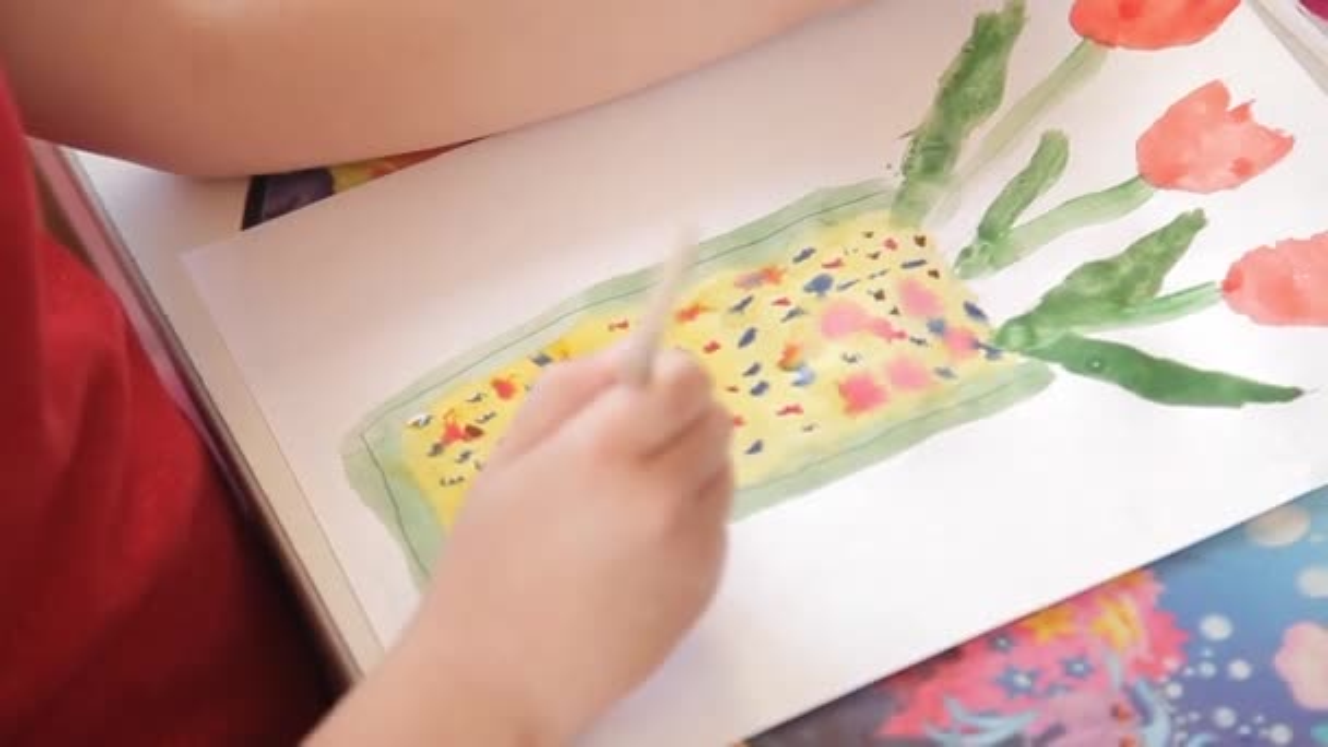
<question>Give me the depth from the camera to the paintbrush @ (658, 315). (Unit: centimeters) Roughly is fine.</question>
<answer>Somewhere near 67 centimeters.</answer>
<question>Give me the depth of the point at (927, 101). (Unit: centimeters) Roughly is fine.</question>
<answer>Somewhere near 88 centimeters.</answer>
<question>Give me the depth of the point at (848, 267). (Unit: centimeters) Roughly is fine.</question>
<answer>Somewhere near 85 centimeters.</answer>
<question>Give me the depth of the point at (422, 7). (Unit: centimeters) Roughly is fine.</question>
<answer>Somewhere near 86 centimeters.</answer>
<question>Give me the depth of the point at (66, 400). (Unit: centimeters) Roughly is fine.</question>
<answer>Somewhere near 77 centimeters.</answer>
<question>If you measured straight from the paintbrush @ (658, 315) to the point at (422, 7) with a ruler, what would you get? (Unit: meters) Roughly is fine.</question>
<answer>roughly 0.24 meters</answer>
